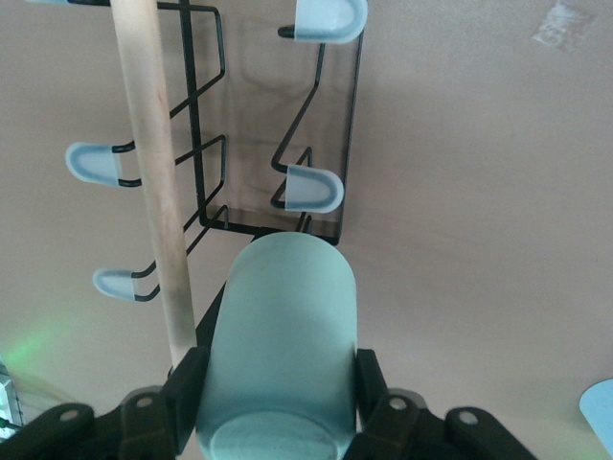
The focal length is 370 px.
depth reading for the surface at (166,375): 49 centimetres.
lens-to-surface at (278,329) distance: 14 centimetres.
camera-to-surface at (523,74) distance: 25 centimetres.
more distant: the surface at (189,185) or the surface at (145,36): The surface at (189,185).
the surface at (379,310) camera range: 37 centimetres.
